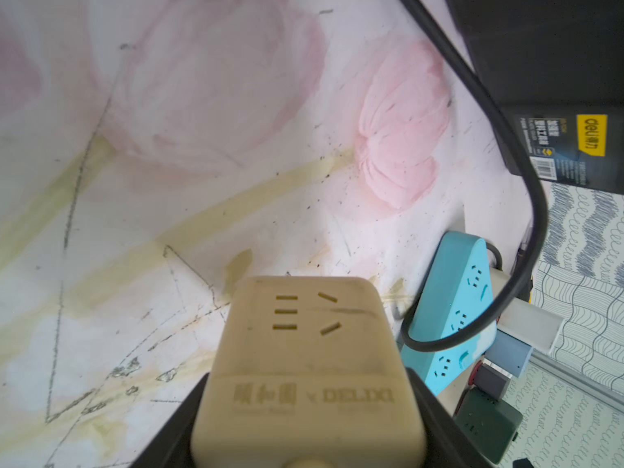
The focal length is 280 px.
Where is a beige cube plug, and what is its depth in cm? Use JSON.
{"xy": [310, 365], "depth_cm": 7.4}
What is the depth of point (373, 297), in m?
0.099
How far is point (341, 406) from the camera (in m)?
0.066
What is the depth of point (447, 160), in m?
0.240
